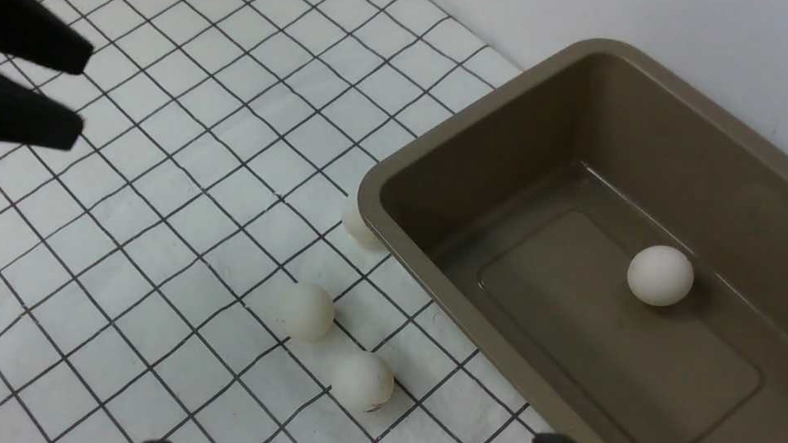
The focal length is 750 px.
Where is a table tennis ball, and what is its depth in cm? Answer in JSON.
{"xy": [659, 270], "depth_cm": 49.8}
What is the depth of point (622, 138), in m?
0.536
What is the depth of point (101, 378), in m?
0.518
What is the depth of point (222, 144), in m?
0.615
